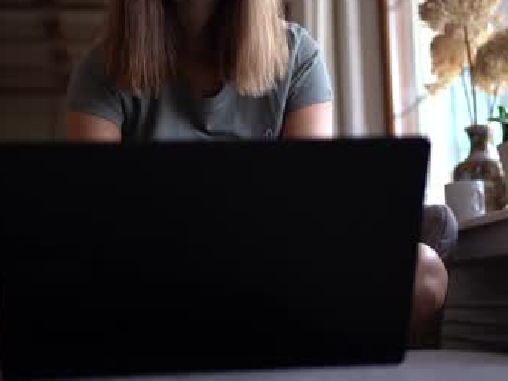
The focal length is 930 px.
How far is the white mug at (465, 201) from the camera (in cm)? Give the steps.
Opposite edges: (462, 179), (462, 222)
Physical size ≈ 8.3 cm
Size in the image = 222 − 179 = 43 px
Depth = focal length × physical size ÷ size in the image = 930 × 8.3 ÷ 43 = 179.5 cm
